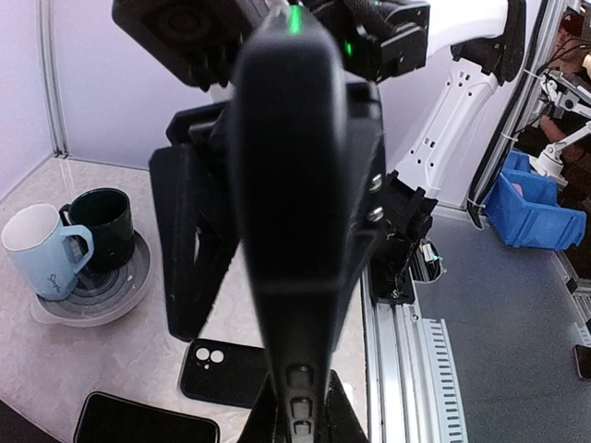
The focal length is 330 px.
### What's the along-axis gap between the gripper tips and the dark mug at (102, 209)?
12.5in

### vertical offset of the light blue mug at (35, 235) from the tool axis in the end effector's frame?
2.4in down

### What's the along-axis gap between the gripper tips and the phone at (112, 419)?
3.2in

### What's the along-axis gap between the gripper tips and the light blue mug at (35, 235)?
8.1in

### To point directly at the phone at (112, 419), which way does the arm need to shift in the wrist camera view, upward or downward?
Down

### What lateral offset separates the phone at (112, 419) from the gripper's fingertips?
7.6in left

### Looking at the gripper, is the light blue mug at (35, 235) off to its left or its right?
Left

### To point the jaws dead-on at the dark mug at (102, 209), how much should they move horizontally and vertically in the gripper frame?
11.0in left, 3.1in down

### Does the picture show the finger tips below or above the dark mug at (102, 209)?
Below

